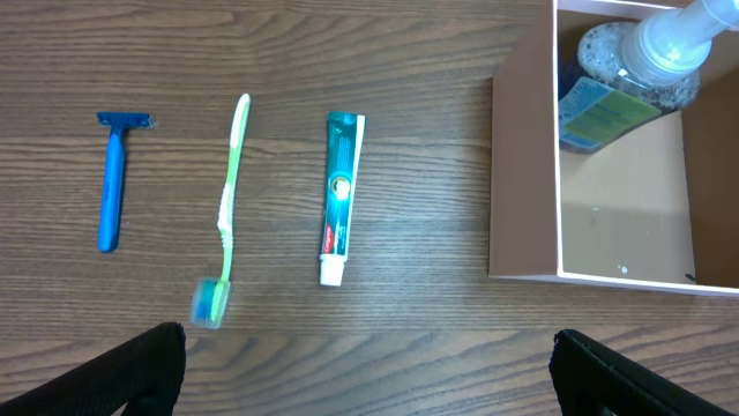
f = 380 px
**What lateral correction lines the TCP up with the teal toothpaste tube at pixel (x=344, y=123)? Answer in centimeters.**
Left: 2.2 cm

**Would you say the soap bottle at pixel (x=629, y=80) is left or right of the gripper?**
Right

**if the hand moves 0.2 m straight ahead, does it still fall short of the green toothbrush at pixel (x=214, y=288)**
No

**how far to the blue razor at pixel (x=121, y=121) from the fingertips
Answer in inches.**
Approximately 12.0 in

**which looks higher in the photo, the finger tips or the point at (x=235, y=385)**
The finger tips

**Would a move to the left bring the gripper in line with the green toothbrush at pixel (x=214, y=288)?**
Yes

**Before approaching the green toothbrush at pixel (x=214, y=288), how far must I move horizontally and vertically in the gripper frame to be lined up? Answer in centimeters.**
Left: 11.7 cm, down: 10.4 cm

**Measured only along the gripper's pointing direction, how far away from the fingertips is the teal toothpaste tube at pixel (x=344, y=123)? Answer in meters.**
Approximately 0.246 m

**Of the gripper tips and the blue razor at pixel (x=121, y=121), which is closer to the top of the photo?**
The blue razor at pixel (x=121, y=121)

